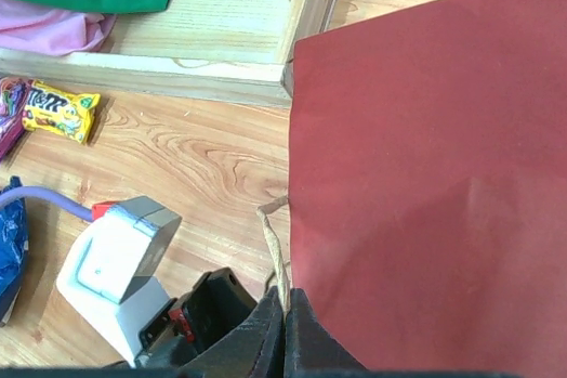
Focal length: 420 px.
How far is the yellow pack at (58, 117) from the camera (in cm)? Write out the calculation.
Real size: about 5.1 cm
Edges: (55, 132), (64, 92)
Size in the image = sqrt((64 - 55)^2 + (132 - 92)^2) = 41 px
Distance from the camera = focal length * real size / size in the image = 420 * 5.1 / 41 = 52.2 cm
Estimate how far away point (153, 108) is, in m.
0.479
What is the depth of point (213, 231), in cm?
41.8
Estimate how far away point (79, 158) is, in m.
0.507
